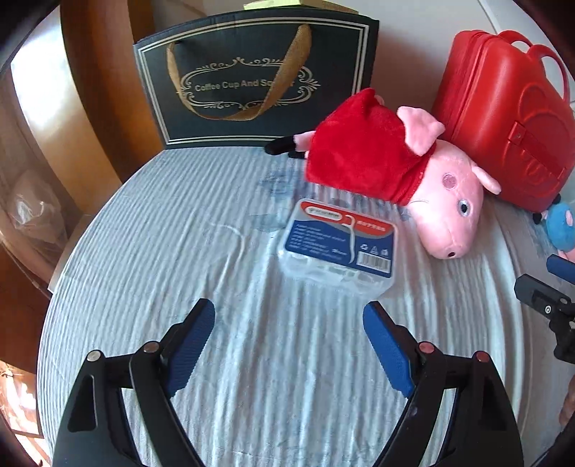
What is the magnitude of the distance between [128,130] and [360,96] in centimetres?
37.3

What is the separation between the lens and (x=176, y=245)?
185 mm

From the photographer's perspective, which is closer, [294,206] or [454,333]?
[454,333]

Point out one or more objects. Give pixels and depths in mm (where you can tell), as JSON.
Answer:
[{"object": "dark gift bag", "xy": [258, 82], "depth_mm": 189}, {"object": "striped bed sheet", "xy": [180, 252], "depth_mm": 182}, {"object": "pig toy", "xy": [405, 180], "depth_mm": 163}, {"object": "red case", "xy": [503, 118]}, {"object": "floss box", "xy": [339, 245], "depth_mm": 147}]

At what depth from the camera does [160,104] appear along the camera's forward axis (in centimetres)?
21.0

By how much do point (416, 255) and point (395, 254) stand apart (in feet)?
0.176

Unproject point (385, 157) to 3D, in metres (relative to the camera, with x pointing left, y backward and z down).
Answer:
(-0.080, -0.158, -0.069)

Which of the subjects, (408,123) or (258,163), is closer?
(408,123)

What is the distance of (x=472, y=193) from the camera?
5.38 inches

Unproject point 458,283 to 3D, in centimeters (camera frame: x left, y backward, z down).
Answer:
(-16.3, -16.0, 3.9)

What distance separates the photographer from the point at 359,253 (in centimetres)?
14.4

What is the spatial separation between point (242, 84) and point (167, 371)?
25.5 centimetres

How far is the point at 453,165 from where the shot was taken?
0.139 m

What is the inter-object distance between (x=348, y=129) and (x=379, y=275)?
11.9cm

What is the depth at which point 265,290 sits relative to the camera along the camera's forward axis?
0.538 ft

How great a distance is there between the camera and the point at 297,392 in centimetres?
12.2

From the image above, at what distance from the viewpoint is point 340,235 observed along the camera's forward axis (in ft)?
0.497

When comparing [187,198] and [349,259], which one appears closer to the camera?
[349,259]
